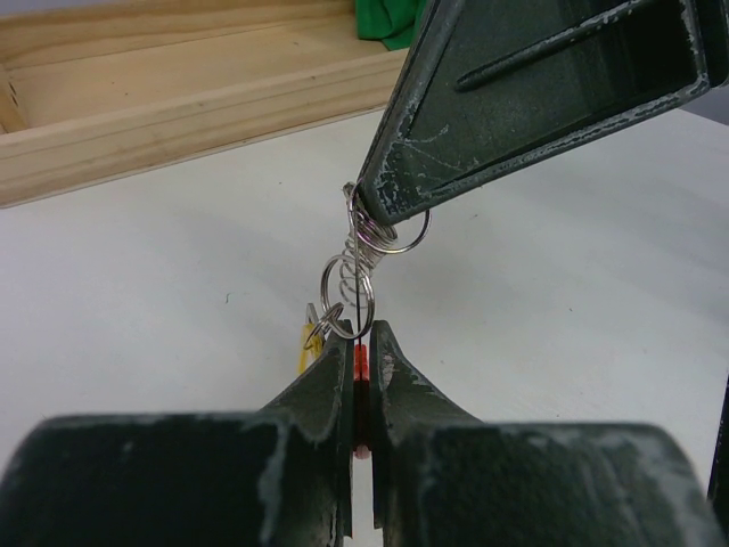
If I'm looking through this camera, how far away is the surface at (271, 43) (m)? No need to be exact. 0.54 metres
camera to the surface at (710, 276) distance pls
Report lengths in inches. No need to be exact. 14 inches
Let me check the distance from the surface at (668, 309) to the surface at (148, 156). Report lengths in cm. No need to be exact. 43 centimetres
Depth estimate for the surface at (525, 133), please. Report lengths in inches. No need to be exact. 4 inches
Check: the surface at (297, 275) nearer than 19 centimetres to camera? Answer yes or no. no
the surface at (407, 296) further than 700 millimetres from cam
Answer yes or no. no
